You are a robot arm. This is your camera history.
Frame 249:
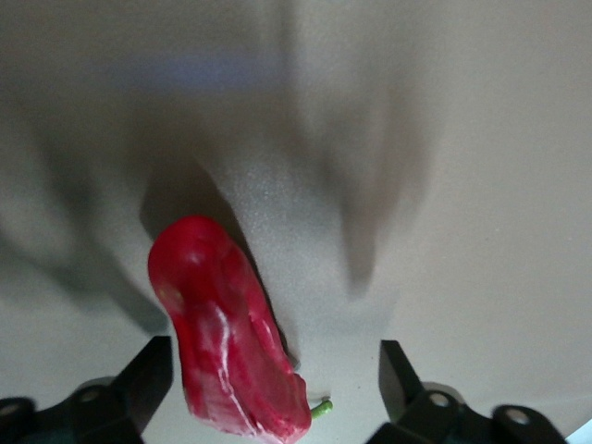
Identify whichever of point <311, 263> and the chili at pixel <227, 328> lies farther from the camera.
point <311, 263>
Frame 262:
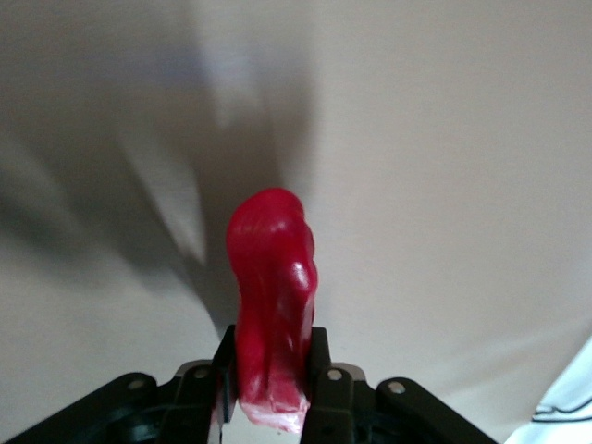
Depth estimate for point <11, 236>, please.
11.4 cm
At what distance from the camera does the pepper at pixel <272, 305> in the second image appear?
11.5 cm
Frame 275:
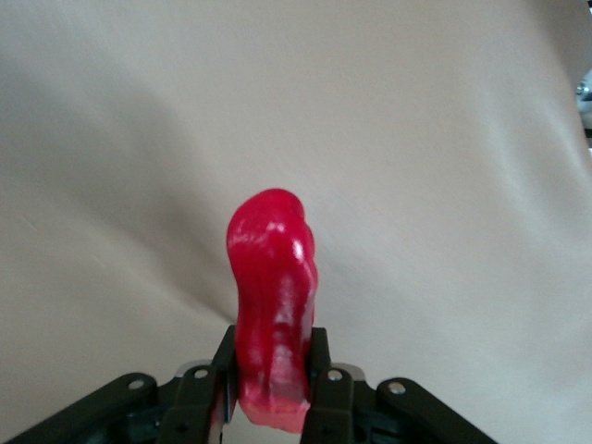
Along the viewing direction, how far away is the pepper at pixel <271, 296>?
11.6 cm
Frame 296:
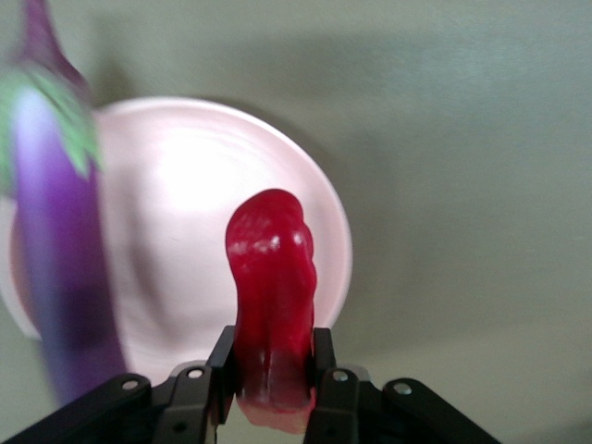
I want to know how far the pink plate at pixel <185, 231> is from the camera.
22.7 cm
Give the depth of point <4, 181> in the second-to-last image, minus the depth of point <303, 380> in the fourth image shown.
7.0 cm
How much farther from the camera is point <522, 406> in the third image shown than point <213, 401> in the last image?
26.9 cm
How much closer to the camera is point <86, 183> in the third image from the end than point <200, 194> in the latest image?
10.9 cm
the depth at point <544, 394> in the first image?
31.1 cm
